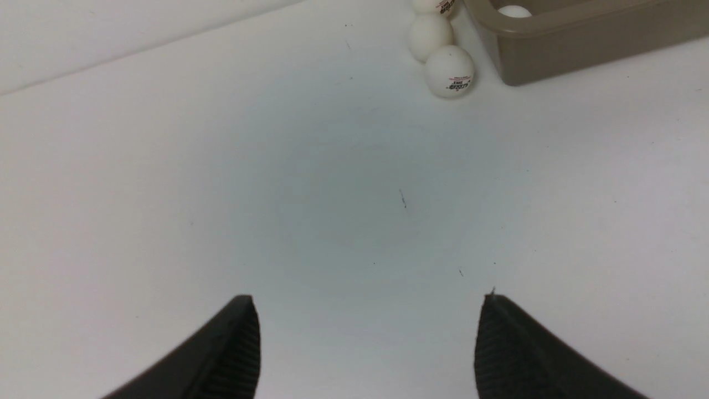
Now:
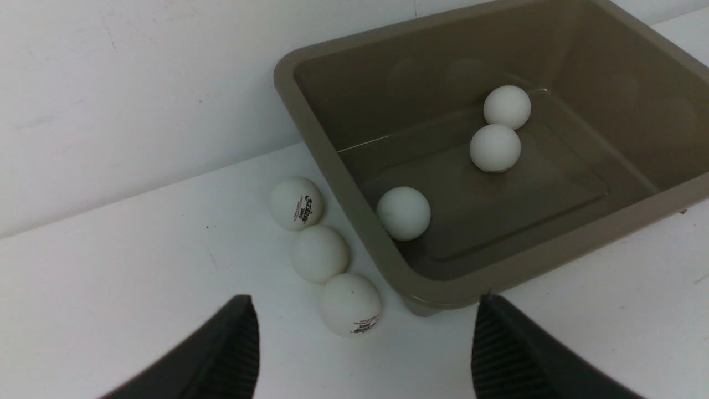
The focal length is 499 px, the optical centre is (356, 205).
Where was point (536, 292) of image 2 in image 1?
[616, 74]
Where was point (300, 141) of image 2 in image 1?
out of view
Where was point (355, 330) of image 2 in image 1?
[450, 86]
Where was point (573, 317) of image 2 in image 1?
[646, 93]
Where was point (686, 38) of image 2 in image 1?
out of view
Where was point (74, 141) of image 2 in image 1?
out of view
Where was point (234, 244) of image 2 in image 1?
[365, 36]
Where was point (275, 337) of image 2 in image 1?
[391, 96]
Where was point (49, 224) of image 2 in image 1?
[238, 23]
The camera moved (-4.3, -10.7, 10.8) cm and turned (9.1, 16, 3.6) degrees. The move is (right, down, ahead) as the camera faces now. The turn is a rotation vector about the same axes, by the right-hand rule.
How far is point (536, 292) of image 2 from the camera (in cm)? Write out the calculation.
Same point in image 1: (616, 74)
Lens distortion: small
With the camera's turn undone = (616, 74) rotated by (-9.1, -16, -3.6) degrees = (448, 154)
Shift in y = 154 − 292 = -138 px
Pixels from centre = 154 − 205 = -51 px
Depth = (focal length × move down − pixels from centre × move ahead) / shift = (499 × (-10.7) − (-51) × 10.8) / (-138) = (-5339.3 − (-550.8)) / (-138) = -4788.5 / (-138) = 34.7 cm
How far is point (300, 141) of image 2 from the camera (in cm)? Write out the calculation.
Same point in image 1: out of view, so can't triangulate
Estimated depth ≈ 43.9 cm
